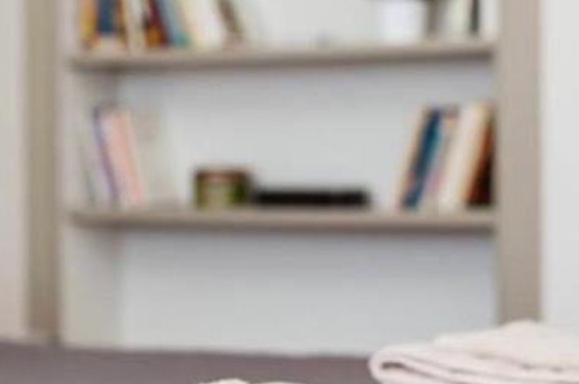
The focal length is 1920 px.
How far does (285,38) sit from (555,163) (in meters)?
0.65

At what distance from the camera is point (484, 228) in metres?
3.40

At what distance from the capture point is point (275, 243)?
12.2 ft

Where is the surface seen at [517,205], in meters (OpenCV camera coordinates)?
(0.39, 0.02, 3.30)

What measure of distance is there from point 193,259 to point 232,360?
5.05 feet

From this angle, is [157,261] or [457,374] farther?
[157,261]

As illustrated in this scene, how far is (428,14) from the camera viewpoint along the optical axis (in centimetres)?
351

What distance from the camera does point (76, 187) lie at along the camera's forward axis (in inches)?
145

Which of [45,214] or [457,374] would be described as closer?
[457,374]

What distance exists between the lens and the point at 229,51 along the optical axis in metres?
3.50

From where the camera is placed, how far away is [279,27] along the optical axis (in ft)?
12.1

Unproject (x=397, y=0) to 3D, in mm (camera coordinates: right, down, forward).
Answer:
(193, -343, 3439)

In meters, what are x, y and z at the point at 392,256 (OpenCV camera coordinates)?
(0.19, 0.12, 3.61)

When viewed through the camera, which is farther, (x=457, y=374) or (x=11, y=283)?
(x=11, y=283)

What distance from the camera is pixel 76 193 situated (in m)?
3.69

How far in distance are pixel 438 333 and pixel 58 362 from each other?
1.35 m

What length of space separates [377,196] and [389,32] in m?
0.33

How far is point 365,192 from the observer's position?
358cm

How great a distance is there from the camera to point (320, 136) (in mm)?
3654

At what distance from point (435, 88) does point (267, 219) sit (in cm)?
40

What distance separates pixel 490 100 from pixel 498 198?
0.26 meters
